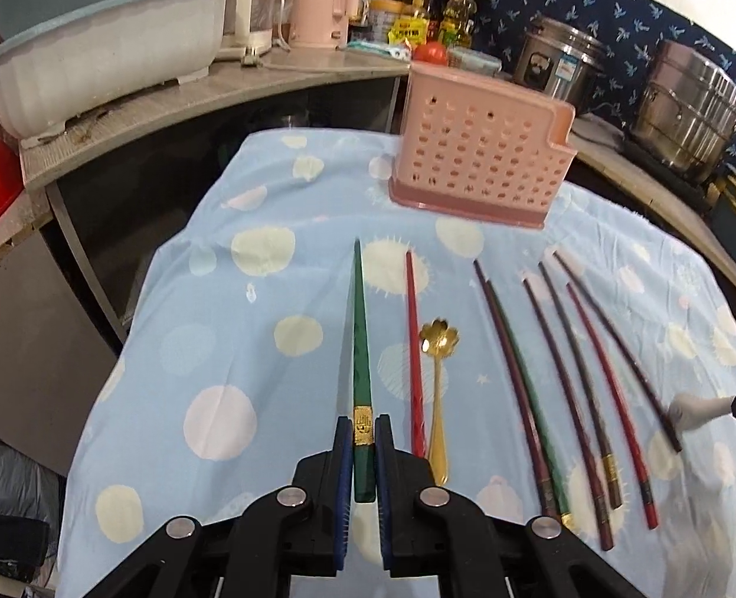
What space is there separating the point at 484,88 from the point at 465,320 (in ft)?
0.69

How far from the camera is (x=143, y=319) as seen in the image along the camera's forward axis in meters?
0.24

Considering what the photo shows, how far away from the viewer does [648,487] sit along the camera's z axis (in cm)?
18.3

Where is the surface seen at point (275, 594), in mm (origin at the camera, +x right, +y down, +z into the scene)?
(-15, 46, 42)

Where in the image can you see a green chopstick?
(360,339)

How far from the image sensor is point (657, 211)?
531 mm

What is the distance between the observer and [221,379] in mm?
210

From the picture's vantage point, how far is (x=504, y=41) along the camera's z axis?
1.03 m

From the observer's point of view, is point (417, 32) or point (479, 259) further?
point (417, 32)

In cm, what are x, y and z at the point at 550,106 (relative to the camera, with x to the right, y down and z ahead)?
(17.3, -18.8, 28.2)

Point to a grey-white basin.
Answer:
(109, 55)

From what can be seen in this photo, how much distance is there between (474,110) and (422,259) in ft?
0.50

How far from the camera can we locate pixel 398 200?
1.234 feet

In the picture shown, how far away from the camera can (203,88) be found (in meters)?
0.44

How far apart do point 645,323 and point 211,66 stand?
81.1cm

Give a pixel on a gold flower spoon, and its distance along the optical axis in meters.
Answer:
(438,386), 0.232 meters

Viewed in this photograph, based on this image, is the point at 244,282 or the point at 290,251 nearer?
the point at 244,282

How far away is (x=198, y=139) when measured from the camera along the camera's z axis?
73.3 centimetres

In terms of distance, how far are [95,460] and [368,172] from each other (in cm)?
38.3

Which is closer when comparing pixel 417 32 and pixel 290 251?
pixel 290 251

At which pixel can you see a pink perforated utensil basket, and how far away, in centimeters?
(480, 147), 32.1 centimeters
